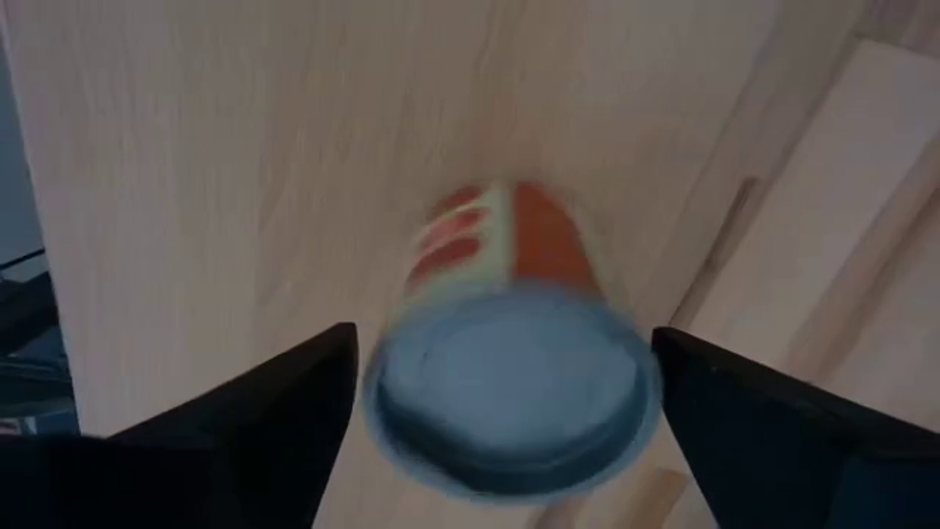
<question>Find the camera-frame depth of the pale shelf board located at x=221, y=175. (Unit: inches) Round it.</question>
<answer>The camera is 6 inches from the pale shelf board located at x=221, y=175.</answer>
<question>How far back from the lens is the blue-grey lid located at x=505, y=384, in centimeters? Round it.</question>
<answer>Its depth is about 11 centimeters.</answer>
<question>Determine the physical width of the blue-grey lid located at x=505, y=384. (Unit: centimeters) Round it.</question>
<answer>6 centimeters</answer>
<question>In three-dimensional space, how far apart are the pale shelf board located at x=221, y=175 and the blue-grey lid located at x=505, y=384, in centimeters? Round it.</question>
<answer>~11 centimeters</answer>
